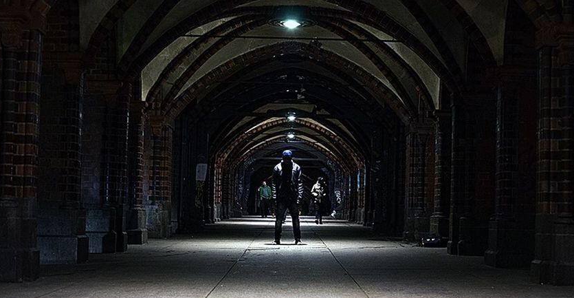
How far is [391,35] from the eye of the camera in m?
19.6

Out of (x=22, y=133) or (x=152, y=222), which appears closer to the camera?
(x=22, y=133)

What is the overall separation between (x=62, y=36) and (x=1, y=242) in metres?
4.72

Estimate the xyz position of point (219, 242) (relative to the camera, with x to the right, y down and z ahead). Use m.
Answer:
(-1.49, 2.06, 20.46)

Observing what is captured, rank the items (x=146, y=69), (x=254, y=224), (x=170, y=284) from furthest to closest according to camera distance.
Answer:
(x=254, y=224), (x=146, y=69), (x=170, y=284)

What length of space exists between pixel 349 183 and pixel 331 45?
2907cm

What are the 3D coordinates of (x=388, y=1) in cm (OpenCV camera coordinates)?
(205, -298, 1876)

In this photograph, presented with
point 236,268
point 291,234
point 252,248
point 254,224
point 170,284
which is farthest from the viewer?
point 254,224

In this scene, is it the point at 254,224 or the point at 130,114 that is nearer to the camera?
the point at 130,114

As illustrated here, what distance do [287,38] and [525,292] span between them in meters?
15.5

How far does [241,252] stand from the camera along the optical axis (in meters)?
16.6

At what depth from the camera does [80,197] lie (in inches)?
584

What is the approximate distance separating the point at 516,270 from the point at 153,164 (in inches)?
484

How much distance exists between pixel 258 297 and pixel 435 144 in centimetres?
1355

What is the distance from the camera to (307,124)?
1752 inches

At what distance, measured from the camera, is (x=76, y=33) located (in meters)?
14.3

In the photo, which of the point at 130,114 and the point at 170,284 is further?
the point at 130,114

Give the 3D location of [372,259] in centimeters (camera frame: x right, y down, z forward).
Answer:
(140, 180, 1505)

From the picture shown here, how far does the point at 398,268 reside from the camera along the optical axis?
1318 centimetres

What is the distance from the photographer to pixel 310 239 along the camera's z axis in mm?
22463

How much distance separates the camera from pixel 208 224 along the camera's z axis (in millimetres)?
35812

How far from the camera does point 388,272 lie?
41.0 feet

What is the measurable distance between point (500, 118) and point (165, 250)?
6.85 meters
